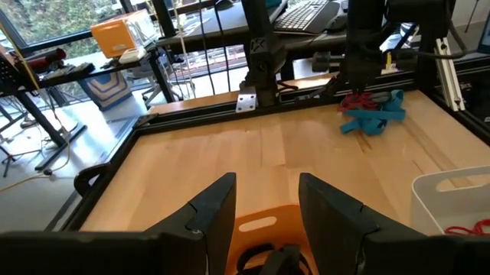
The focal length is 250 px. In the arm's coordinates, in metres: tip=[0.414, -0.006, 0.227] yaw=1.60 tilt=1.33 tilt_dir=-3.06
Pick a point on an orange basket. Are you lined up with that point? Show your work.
Orange basket: at (272, 225)
Spot straight below the gripper: below the image
Error right in the image ≈ -0.019 m
Error up in the image ≈ 0.110 m
Image right, in the arm's axes = (cos(yaw), sin(yaw)) = (cos(1.60), sin(1.60)) = (-0.029, 1.000)
Image up, in the arm's axes = (-sin(yaw), cos(yaw)) = (-1.000, -0.029)
Move = error right × image right + error up × image up = -0.019 × (-0.029, 1.000) + 0.110 × (-1.000, -0.029) = (-0.109, -0.022) m
New position = tip + move = (0.414, -0.006) + (-0.109, -0.022) = (0.305, -0.028) m
Distance to move = √((-0.109)² + (-0.022)²) = 0.111 m
Lined up (within 0.02 m)? 0.111 ≥ 0.02, so no
